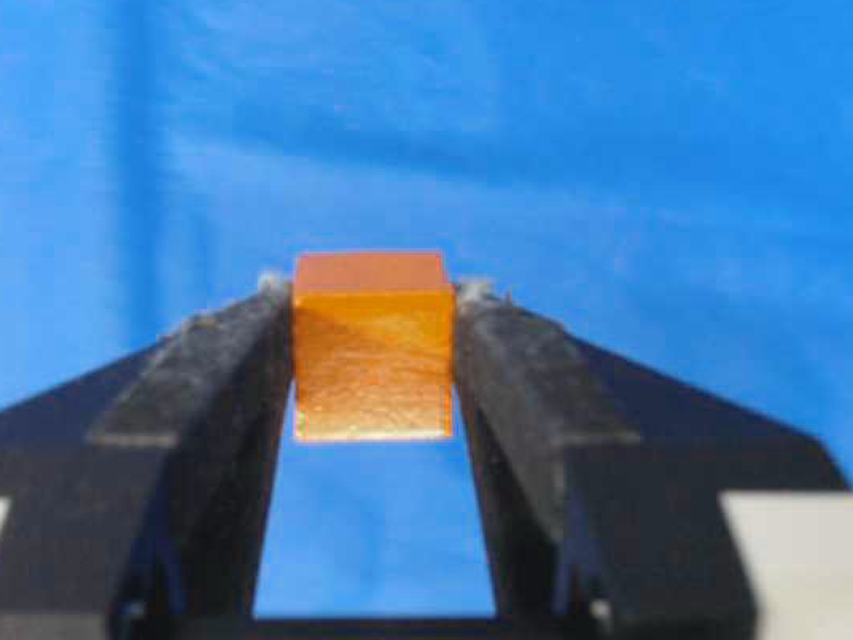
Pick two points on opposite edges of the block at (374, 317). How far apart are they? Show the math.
Physical size ≈ 2.9 cm
Opposite edges: (374, 252), (374, 440)
Size in the image = 440 − 252 = 188 px
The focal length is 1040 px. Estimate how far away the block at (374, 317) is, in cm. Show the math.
Depth = focal length × physical size ÷ size in the image = 1040 × 2.9 ÷ 188 = 16.0 cm
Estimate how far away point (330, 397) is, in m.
0.16
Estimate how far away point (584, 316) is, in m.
0.36
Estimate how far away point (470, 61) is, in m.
0.34
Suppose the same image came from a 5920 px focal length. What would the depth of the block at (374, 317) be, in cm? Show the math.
Depth = focal length × physical size ÷ size in the image = 5920 × 2.9 ÷ 188 = 91.3 cm
